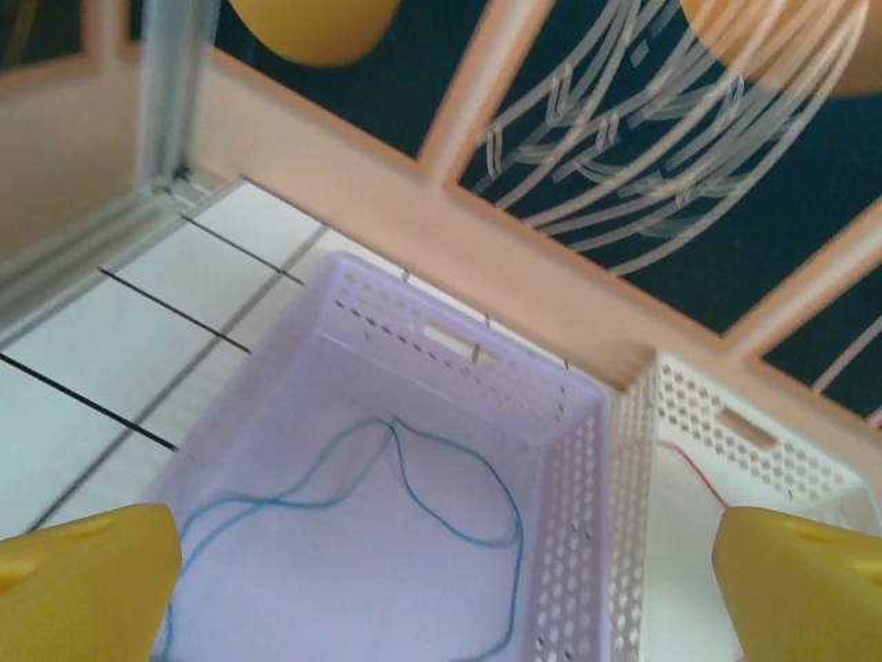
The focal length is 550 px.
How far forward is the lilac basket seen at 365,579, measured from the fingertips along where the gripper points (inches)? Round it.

7 in

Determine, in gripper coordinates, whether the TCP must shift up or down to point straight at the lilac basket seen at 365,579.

Down

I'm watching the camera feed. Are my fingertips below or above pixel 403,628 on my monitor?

Above

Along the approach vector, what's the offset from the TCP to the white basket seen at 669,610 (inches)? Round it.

9 in

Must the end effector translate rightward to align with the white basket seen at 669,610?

Yes

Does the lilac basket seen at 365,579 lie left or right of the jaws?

Left

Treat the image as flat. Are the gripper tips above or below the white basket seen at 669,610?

Above

